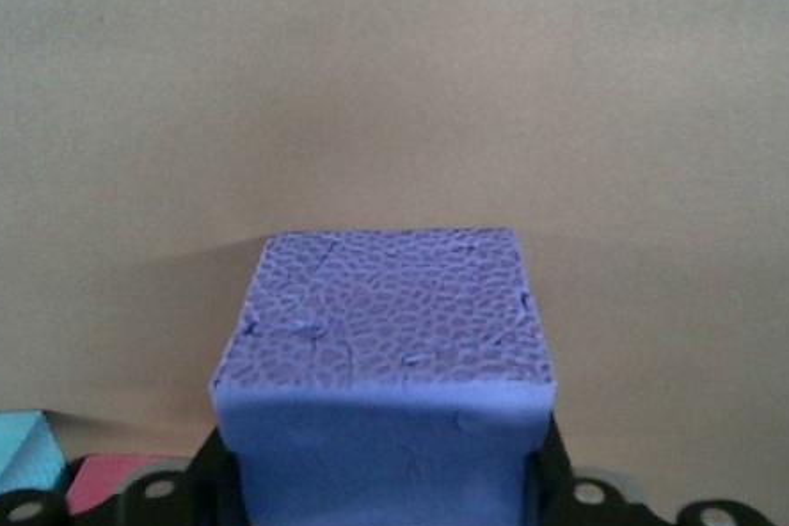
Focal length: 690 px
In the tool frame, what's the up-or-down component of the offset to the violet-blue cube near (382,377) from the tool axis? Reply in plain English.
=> 3.2cm up in the wrist view.
